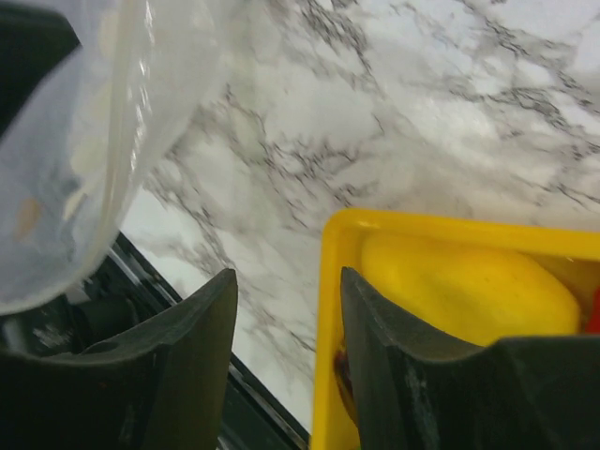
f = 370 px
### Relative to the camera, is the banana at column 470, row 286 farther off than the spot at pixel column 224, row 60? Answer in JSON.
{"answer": false}

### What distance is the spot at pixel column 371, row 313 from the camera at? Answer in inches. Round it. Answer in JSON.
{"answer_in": 4}

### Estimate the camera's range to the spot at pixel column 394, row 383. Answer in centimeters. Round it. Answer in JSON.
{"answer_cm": 6}

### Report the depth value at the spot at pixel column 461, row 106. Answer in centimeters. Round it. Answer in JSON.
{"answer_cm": 23}

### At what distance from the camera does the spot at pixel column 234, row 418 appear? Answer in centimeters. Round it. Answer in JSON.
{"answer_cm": 37}

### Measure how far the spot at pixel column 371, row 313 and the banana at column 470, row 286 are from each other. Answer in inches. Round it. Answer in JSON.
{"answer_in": 5}

